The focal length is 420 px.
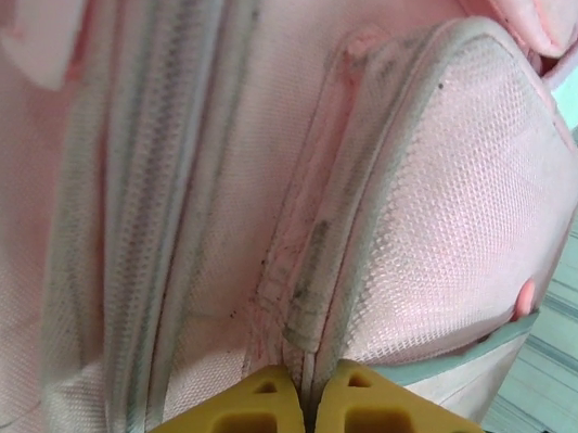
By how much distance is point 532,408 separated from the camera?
64.7 cm

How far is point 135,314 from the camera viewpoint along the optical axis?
0.092m

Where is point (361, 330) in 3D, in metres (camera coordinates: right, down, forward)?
(0.015, 0.024, 0.088)

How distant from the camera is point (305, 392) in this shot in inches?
3.08

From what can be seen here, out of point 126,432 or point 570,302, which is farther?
point 570,302

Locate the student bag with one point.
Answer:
(179,188)

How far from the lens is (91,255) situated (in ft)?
0.294

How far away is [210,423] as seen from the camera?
6.8cm

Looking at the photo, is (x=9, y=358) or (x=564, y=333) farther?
(x=564, y=333)

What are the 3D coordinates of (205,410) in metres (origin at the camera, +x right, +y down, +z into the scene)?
(-0.014, 0.033, 0.071)

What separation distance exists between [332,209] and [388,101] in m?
0.025

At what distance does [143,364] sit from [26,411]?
1.06 inches

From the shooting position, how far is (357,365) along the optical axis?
0.084 meters

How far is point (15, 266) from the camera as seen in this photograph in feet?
0.288

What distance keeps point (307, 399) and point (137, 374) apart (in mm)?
43

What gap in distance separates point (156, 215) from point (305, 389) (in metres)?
0.046

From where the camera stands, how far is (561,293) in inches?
25.08
